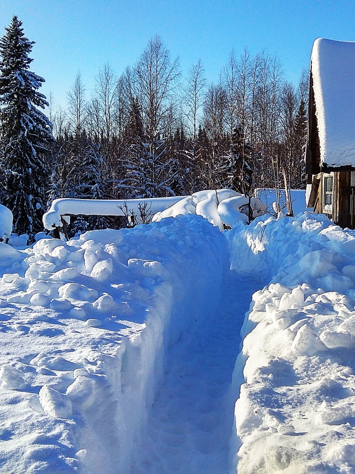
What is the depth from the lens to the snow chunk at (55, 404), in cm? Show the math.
Edge pixels: (38, 395), (72, 412)
True size across the view: about 18.3 cm
Size in the image = sqrt((72 - 38)^2 + (412 - 395)^2) = 38 px
Focal length: about 440 px
Distance = focal length * true size / size in the image = 440 * 18.3 / 38 = 211.9 cm
